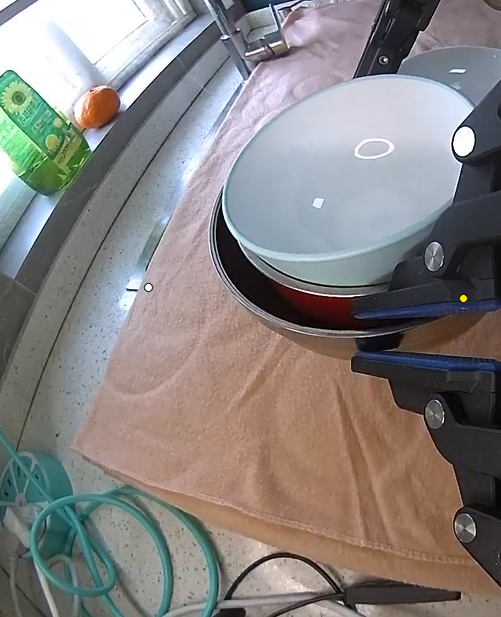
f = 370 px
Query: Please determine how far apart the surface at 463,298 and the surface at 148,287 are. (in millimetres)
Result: around 302mm
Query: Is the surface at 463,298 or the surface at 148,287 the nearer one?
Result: the surface at 463,298
